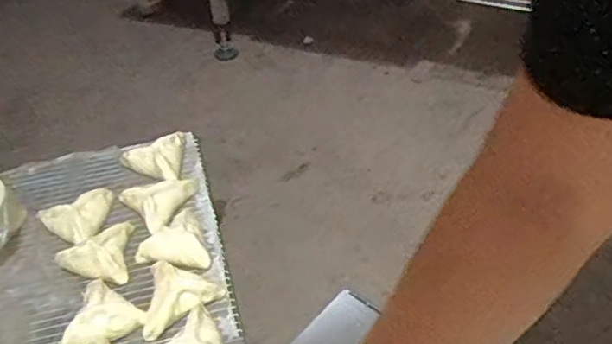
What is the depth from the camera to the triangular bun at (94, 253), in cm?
78.7
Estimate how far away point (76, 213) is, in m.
0.82
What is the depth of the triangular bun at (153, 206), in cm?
87.6
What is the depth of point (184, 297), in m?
0.70
